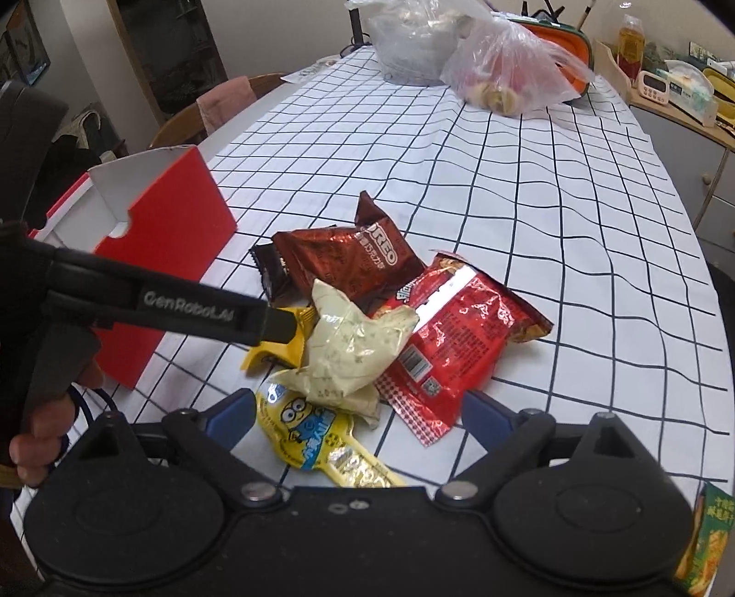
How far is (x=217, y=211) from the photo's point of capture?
1.018ft

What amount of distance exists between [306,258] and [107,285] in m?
0.15

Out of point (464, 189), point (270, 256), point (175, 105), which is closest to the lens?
point (270, 256)

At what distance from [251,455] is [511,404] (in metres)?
0.17

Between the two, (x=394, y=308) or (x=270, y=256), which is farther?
(x=270, y=256)

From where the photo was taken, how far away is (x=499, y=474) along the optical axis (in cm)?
6.1

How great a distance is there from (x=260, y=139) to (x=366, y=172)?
0.777 ft

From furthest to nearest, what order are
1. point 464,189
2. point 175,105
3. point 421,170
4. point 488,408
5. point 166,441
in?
point 175,105 > point 421,170 > point 464,189 > point 488,408 > point 166,441

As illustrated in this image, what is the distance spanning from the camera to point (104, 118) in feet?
4.25

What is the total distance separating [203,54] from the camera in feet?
7.38

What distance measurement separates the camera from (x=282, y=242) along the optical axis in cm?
23.1

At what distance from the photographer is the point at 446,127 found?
1.296ft

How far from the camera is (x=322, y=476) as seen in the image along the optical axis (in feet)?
0.62

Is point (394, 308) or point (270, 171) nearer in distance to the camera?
point (394, 308)

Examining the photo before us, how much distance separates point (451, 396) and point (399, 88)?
0.58 meters

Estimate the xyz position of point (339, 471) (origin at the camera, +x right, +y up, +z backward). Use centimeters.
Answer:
(-1.2, -9.1, -18.0)

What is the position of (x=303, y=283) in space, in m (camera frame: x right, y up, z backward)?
(-0.039, 0.019, -0.229)

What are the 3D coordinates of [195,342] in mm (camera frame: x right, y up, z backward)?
(-140, -25, -265)

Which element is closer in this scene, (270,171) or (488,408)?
(488,408)

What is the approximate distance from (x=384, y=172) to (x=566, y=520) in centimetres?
37.2

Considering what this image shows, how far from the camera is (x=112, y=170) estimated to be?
0.34m

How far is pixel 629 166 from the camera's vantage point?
31.7 centimetres

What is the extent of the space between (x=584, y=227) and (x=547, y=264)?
7.2 cm
